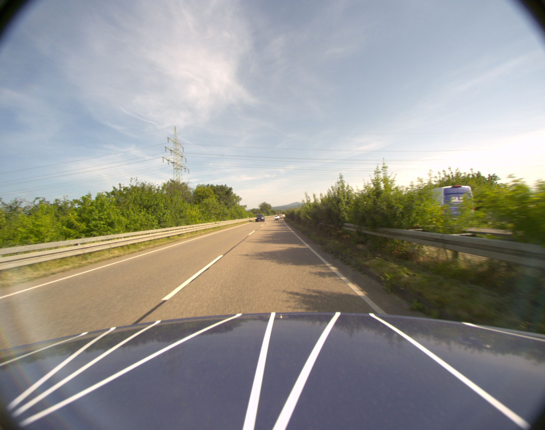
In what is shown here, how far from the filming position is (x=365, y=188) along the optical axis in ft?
21.7

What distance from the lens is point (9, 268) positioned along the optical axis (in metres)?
5.01

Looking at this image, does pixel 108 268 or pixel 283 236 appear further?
pixel 283 236

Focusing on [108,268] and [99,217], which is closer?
[108,268]

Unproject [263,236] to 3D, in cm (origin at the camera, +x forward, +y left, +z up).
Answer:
(1488, 81, -151)

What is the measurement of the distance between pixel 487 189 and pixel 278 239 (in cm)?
1154

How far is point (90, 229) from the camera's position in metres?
11.1

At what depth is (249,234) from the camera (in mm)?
16845

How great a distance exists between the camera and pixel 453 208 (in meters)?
4.36

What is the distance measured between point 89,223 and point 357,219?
14.9 metres

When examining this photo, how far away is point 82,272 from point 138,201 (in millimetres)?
12314

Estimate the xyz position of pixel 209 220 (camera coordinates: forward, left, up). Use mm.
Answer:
(35042, 11677, -678)

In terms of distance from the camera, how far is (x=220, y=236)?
15.6m

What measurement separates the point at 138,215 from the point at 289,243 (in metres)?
13.0

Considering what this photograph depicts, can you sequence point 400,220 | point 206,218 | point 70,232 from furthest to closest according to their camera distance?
point 206,218, point 70,232, point 400,220

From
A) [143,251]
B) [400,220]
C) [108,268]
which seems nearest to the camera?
[400,220]

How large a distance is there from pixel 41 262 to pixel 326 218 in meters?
11.5

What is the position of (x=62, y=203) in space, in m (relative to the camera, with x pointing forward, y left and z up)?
(28.14, 30.98, 2.07)

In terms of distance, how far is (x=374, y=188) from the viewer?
20.5 ft

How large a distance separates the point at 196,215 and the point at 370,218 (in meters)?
23.6

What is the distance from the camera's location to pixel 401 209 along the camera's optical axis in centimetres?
518

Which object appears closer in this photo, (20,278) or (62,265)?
(20,278)

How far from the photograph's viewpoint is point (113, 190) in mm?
29119
